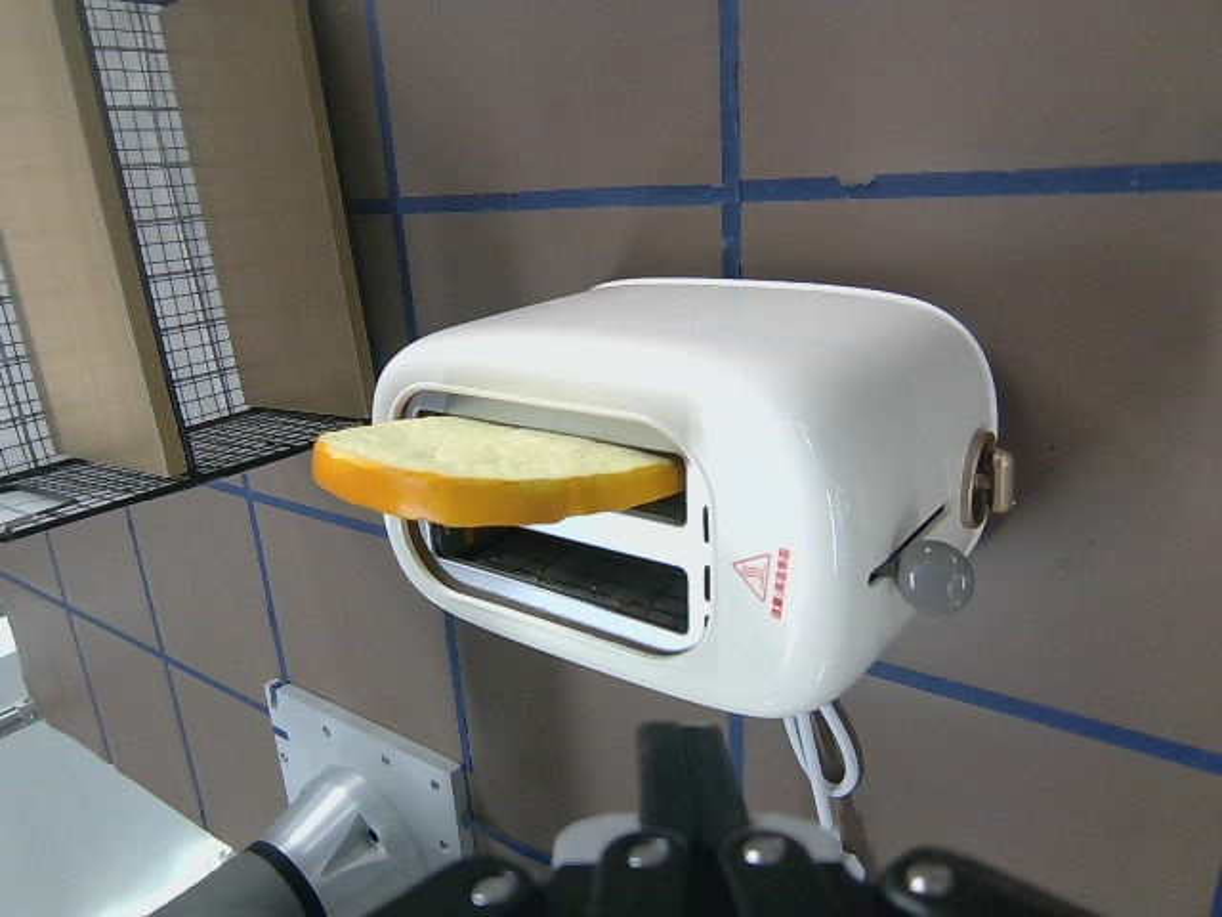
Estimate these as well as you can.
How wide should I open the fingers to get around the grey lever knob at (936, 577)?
about 2 centimeters
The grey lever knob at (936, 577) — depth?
about 28 centimeters
